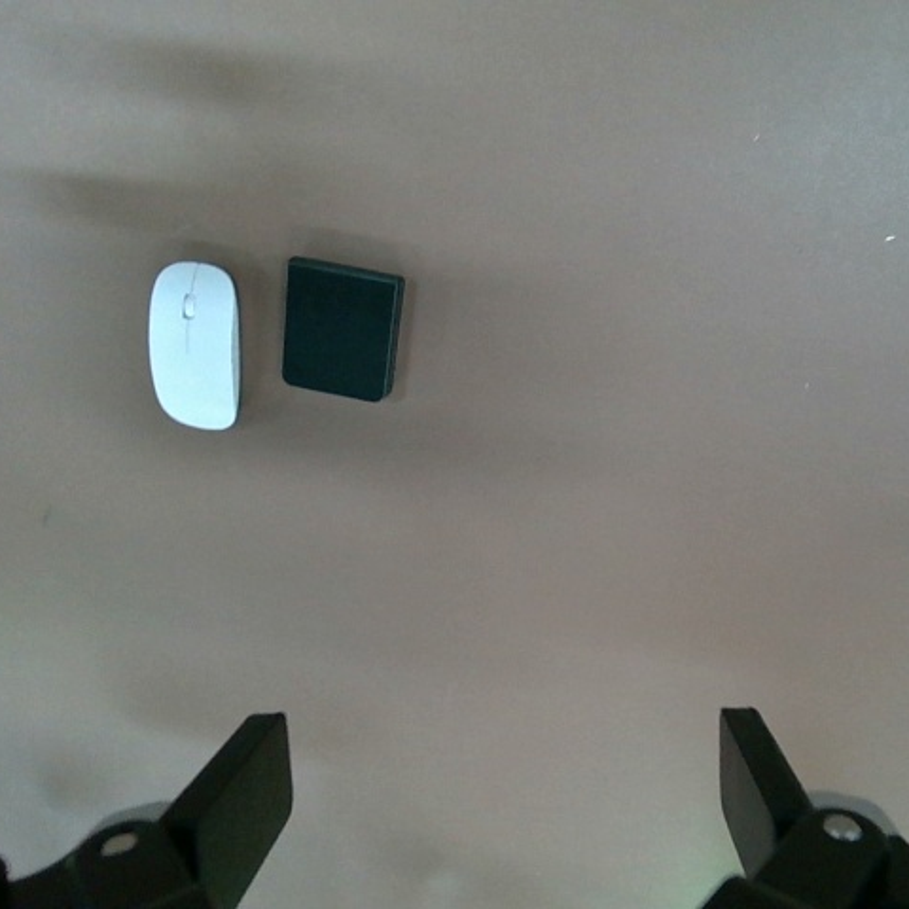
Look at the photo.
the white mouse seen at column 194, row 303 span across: 6 cm
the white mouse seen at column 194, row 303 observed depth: 46 cm
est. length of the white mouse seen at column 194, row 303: 11 cm
